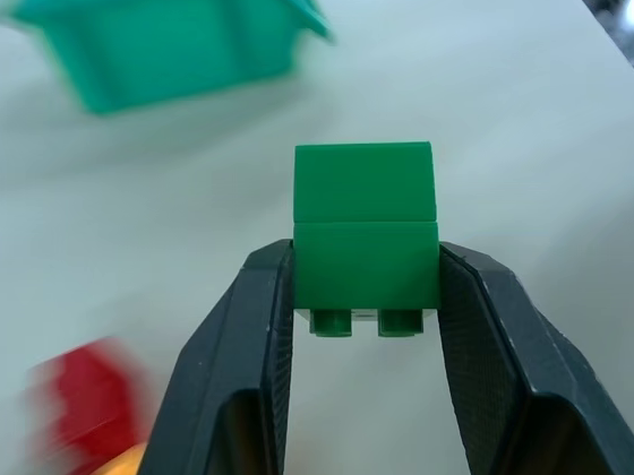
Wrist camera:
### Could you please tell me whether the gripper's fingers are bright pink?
No, the gripper's fingers are dark grey or black.

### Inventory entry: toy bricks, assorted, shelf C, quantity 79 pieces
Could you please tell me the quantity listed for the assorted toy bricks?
79 pieces

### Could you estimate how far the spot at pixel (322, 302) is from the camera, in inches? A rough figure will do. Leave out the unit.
4

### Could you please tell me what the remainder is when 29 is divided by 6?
The remainder is 5.

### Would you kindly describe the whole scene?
Two dark gripper fingers hold a green toy brick piece, with its studs pointing down, above a pale surface. A blurry teal container sits at the upper left, and a blurry red object with a bit of orange beside it is at the lower left.

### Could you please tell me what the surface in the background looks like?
A plain, whitish, smooth surface

